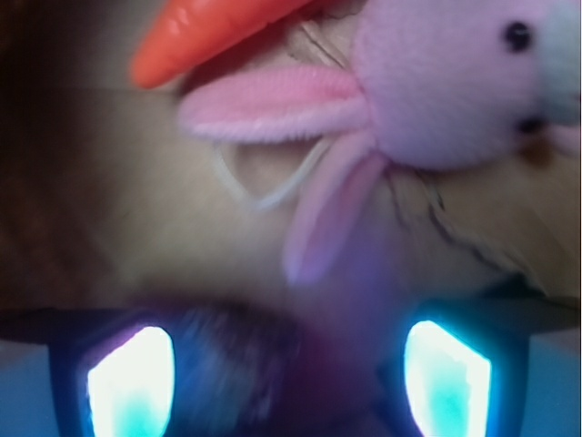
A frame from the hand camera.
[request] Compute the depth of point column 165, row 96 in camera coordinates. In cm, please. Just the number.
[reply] 9.9
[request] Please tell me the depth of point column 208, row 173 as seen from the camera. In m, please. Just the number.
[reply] 0.101
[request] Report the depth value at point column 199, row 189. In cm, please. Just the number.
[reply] 10.2
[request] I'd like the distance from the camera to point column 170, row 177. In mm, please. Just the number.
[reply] 102
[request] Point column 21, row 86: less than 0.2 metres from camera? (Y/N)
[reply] Y.
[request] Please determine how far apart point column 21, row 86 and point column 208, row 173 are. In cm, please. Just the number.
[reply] 8.0
